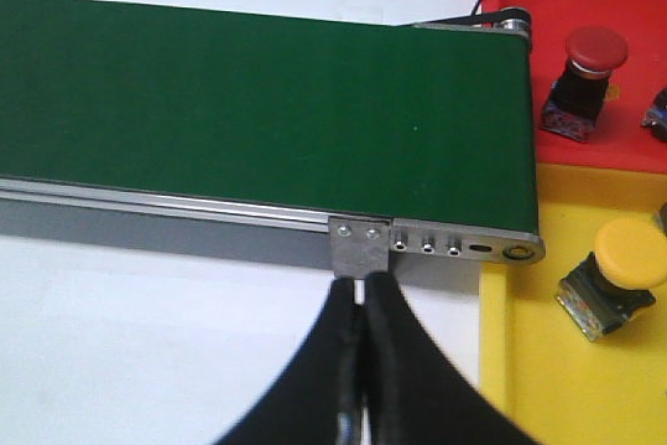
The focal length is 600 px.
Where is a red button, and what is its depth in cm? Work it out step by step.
Location: (597, 47)
Edges: (566, 48), (628, 48)
Size in pixels = 628 - 566 = 62 px
Real size ≈ 3.7 cm
Distance from the camera = focal length × real size / size in pixels = 600 × 3.7 / 62 = 35.8 cm
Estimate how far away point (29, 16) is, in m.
0.418
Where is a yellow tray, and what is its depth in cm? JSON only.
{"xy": [597, 400], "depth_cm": 32.5}
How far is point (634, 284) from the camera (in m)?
0.289
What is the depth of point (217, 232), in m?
0.395
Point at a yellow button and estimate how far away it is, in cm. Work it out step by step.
Location: (631, 251)
Edges: (621, 218), (647, 288)
Size in pixels = √((647 - 621)² + (288 - 218)²) = 75 px
Real size ≈ 3.5 cm
Distance from the camera = focal length × real size / size in pixels = 600 × 3.5 / 75 = 28.0 cm
